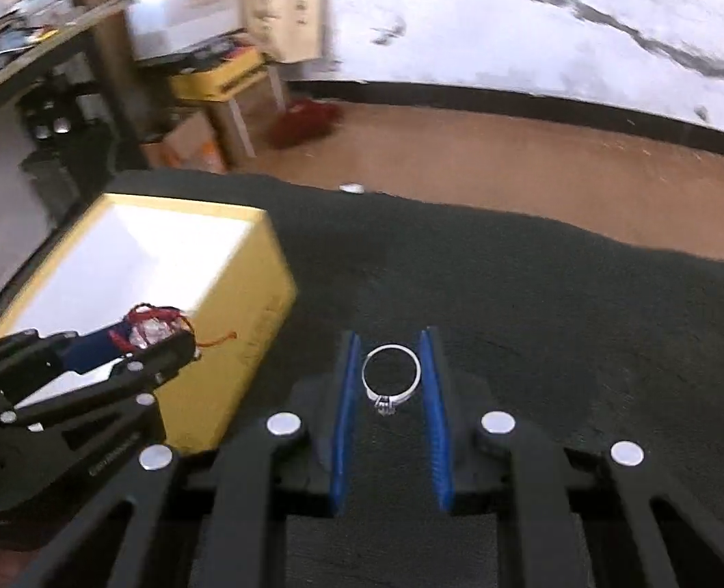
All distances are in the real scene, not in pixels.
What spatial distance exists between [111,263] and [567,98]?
149.8 centimetres

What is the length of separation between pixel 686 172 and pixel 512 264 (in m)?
1.225

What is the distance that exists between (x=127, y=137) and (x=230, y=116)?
443 mm

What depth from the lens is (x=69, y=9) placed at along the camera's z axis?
825 mm

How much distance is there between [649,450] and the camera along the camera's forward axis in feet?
0.849

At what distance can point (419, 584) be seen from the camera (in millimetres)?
239

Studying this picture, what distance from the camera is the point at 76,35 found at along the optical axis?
69.6cm

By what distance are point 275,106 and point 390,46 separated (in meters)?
0.510

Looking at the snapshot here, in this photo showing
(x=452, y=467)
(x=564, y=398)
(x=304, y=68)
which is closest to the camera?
(x=452, y=467)

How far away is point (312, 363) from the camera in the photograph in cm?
37.3

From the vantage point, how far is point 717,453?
23.4 centimetres

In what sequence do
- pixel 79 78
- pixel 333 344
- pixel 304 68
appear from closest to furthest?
pixel 333 344, pixel 79 78, pixel 304 68

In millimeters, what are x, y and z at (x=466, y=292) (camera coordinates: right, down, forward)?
(100, 0, 393)

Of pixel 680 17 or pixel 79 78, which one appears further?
pixel 79 78

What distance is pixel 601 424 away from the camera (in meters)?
0.284

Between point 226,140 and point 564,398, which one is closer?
point 564,398

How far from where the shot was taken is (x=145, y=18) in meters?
1.041

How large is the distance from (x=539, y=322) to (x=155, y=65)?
4.521 feet

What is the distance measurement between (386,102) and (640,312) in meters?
1.523

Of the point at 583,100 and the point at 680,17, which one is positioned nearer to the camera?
the point at 680,17

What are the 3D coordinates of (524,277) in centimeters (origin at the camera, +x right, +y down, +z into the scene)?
(15.9, -1.3, 39.1)

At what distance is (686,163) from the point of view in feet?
3.629

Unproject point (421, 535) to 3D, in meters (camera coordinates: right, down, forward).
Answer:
(0.039, 0.174, 0.264)
